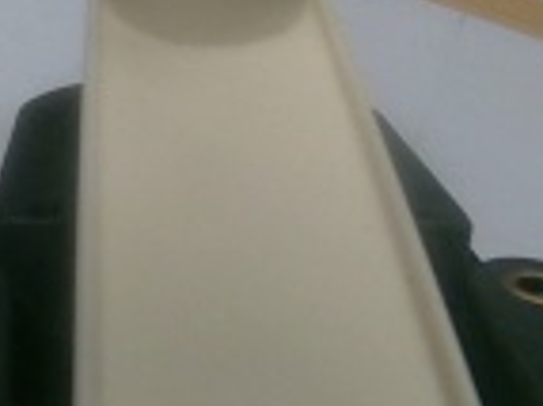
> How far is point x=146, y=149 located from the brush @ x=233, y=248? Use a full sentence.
The actual distance between point x=146, y=149 and the brush @ x=233, y=248 is close to 15mm.
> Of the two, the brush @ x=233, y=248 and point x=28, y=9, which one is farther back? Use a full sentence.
Seen from the camera, of the brush @ x=233, y=248 and point x=28, y=9 the further one is point x=28, y=9.
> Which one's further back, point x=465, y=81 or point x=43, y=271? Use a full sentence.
Comparing point x=43, y=271 and point x=465, y=81, the more distant object is point x=465, y=81.
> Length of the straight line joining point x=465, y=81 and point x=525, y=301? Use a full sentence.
Measured point to point, point x=465, y=81 and point x=525, y=301 are 288mm apart.
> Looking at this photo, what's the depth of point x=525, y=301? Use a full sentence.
From the viewpoint of this photo, point x=525, y=301 is 76mm away.
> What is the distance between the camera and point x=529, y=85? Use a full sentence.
The estimated depth of point x=529, y=85 from the camera is 362mm.
